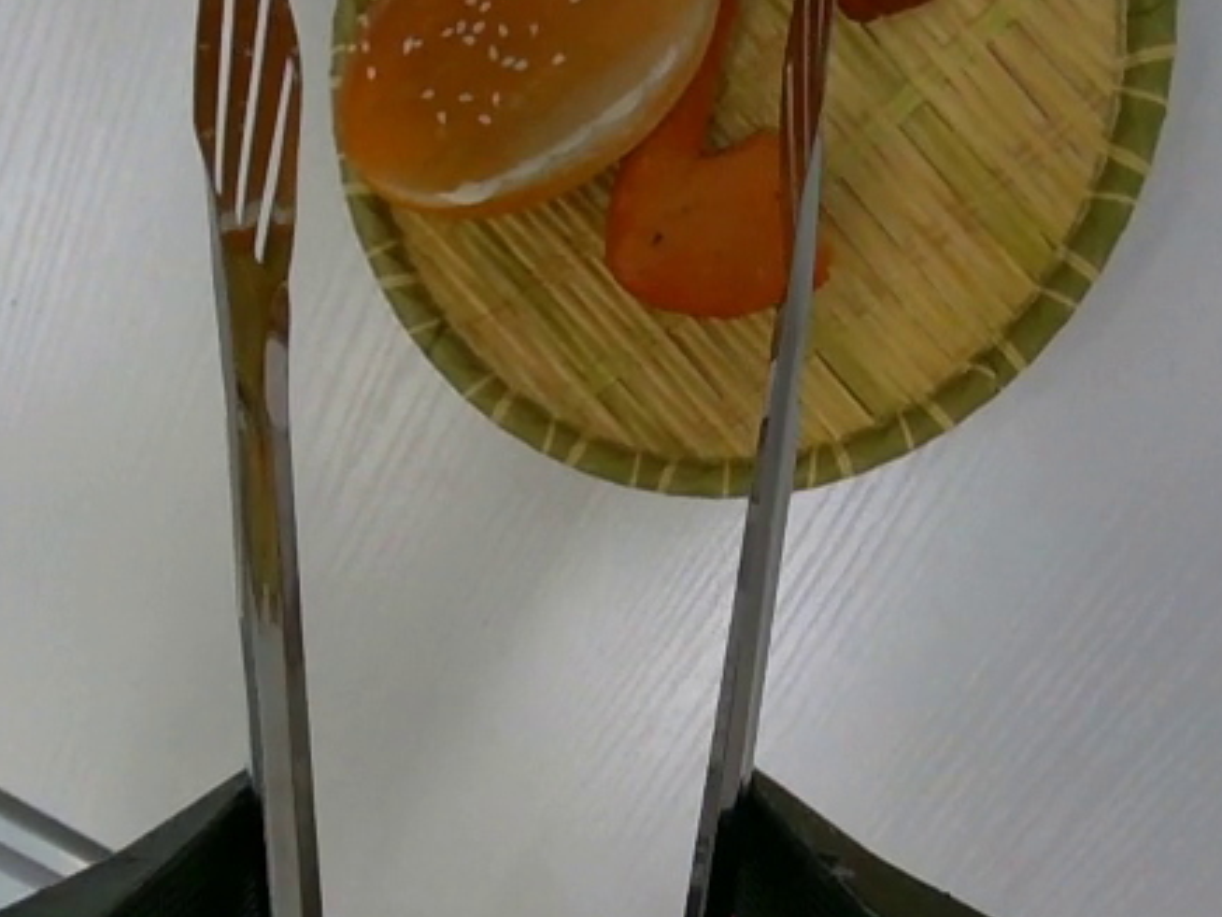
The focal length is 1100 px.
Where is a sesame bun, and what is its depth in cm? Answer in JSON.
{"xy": [519, 60], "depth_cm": 20.5}
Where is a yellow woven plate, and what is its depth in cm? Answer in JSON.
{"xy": [959, 256], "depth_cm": 24.7}
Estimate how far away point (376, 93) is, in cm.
21.5
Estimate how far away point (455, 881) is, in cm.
33.6
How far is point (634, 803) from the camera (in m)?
0.318
